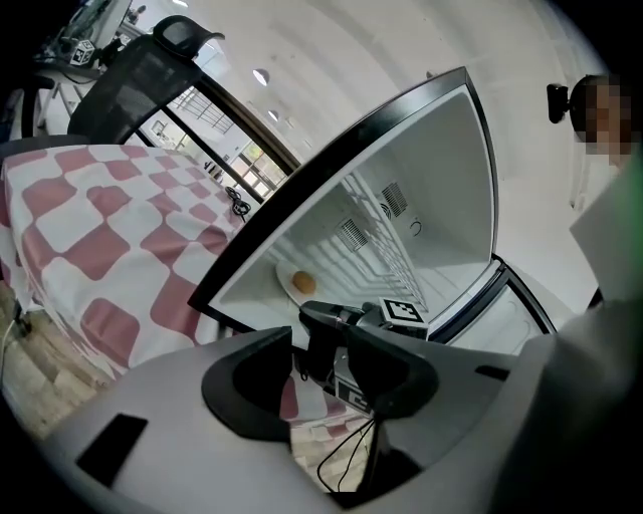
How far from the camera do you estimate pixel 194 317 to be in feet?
0.524

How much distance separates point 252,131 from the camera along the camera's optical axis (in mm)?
462

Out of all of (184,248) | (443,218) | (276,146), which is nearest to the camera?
(184,248)

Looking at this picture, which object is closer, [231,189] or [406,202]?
[406,202]

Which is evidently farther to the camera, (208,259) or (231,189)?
(231,189)

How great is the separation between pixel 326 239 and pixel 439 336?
0.344 metres

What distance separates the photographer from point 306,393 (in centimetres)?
21.0

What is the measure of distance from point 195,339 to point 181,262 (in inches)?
4.98

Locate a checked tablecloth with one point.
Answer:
(90, 231)

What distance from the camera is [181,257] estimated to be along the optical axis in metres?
0.198

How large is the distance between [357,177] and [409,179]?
0.283 meters

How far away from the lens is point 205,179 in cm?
42.4

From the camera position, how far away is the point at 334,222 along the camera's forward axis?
0.352m

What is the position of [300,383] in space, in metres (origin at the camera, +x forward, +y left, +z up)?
(0.216, 0.034, -0.223)

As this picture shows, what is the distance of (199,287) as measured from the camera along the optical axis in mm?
138

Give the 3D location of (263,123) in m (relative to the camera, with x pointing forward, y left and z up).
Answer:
(0.466, 0.225, 0.523)

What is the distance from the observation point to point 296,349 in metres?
0.228

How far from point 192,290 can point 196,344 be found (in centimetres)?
8.2
